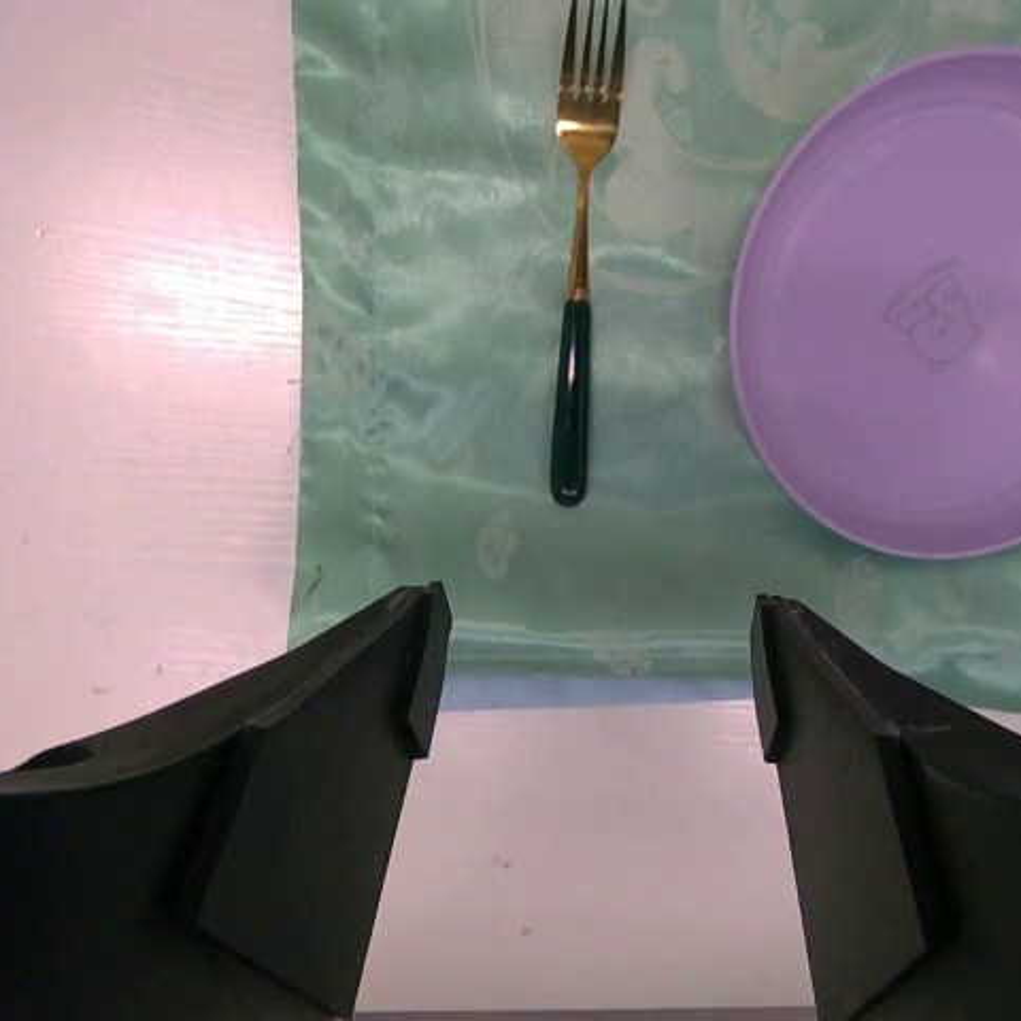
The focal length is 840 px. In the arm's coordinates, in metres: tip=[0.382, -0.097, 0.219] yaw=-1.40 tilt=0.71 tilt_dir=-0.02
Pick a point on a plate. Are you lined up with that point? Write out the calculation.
Plate: at (964, 292)
Where the gripper would land if it went straight down: (536, 468)
Error right in the picture ≈ 0.180 m
Error up in the picture ≈ 0.073 m
Picture right, in the arm's axes = (cos(yaw), sin(yaw)) = (cos(-1.40), sin(-1.40)) = (0.170, -0.985)
Picture up, in the arm's axes = (-sin(yaw), cos(yaw)) = (0.985, 0.170)
Move = error right × picture right + error up × picture up = 0.180 × (0.170, -0.985) + 0.073 × (0.985, 0.170) = (0.103, -0.165) m
New position = tip + move = (0.382, -0.097) + (0.103, -0.165) = (0.485, -0.262) m
Length of the move = √(0.103² + (-0.165)²) = 0.195 m
Lined up (within 0.02 m)? 0.195 ≥ 0.02, so no
